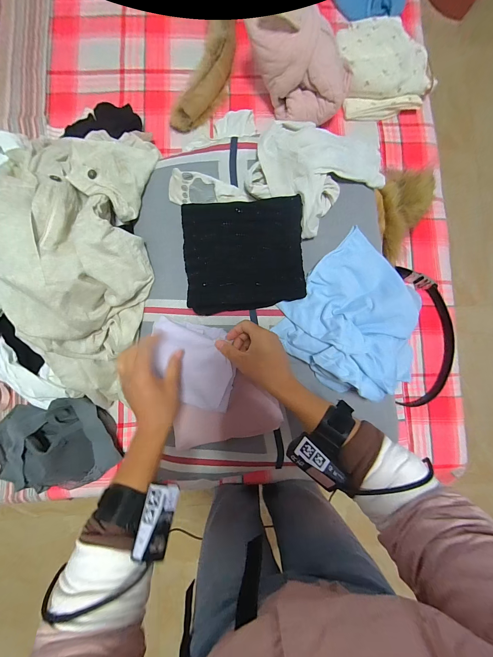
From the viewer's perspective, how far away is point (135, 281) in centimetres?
47.3

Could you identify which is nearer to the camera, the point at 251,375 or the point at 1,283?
the point at 251,375

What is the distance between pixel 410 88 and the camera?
752 mm

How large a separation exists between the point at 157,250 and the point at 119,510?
39.7cm

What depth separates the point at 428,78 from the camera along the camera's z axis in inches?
29.10

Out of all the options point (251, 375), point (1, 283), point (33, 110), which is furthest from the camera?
point (33, 110)

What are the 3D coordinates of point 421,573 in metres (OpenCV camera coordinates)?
(0.156, 0.218, 0.242)

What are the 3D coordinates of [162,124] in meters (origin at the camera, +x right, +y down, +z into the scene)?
(-0.237, -0.578, 0.769)

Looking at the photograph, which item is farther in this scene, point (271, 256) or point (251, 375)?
point (271, 256)

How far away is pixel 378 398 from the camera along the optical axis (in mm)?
437

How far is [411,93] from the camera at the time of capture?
2.493ft

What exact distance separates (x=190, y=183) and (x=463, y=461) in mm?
966

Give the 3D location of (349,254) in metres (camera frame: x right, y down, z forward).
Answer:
(0.175, -0.126, 0.460)

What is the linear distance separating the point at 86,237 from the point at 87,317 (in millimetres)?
134

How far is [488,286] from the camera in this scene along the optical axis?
4.190 ft

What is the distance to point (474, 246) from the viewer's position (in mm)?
1292

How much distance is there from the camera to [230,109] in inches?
31.25

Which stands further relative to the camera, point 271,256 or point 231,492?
point 231,492

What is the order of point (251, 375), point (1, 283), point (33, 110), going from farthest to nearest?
point (33, 110) > point (1, 283) > point (251, 375)

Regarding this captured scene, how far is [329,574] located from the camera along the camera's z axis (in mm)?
435

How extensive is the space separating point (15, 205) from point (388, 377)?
2.096 feet

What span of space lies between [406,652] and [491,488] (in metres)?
1.61

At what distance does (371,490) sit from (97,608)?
0.976 ft
